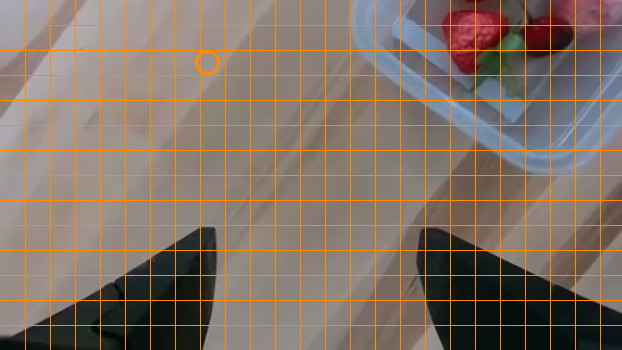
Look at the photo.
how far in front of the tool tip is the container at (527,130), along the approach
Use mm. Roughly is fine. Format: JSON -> {"value_mm": 133}
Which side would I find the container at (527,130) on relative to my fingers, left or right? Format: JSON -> {"value": "right"}
